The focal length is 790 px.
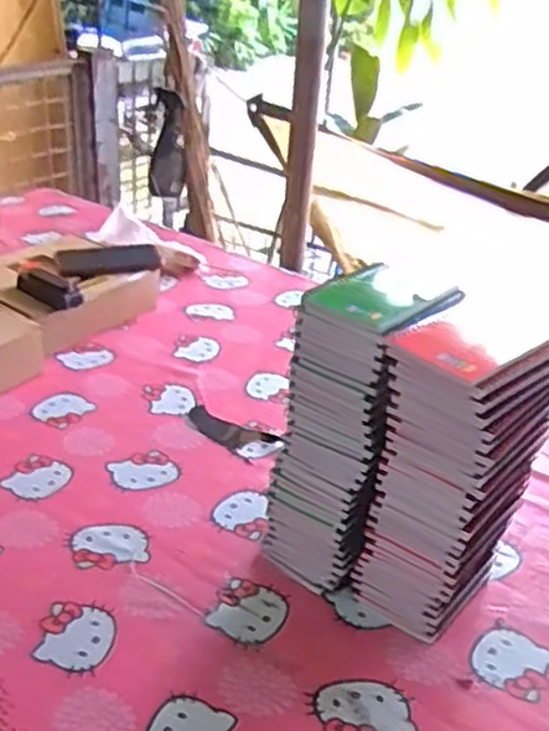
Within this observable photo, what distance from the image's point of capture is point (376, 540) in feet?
2.379

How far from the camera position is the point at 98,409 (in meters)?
1.052

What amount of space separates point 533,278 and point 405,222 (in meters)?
0.356

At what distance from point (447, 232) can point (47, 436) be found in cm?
130.3

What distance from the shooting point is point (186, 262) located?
148.3cm

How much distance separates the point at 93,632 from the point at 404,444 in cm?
33.6

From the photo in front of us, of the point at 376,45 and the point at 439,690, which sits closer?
the point at 439,690

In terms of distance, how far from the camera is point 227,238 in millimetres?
2404

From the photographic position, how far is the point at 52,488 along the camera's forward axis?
89.2 centimetres

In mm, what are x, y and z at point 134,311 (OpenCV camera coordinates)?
(-225, -81, 1284)

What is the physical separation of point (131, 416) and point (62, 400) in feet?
0.362

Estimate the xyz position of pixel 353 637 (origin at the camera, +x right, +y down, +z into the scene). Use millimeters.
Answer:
(76, 258, 724)

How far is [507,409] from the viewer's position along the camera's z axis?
0.617 meters

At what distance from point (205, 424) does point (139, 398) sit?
0.107m

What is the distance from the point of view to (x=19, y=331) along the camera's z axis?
110.5 centimetres

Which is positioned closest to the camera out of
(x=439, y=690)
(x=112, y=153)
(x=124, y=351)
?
(x=439, y=690)

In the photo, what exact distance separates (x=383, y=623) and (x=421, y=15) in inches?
76.88

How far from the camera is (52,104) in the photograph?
1.874 m

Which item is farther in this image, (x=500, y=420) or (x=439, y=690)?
(x=439, y=690)

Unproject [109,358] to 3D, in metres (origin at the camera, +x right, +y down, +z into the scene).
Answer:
(-0.246, -0.007, 1.184)

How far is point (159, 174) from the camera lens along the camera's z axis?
7.245 feet

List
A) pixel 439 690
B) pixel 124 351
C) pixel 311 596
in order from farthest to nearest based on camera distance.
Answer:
pixel 124 351, pixel 311 596, pixel 439 690

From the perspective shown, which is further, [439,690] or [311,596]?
[311,596]
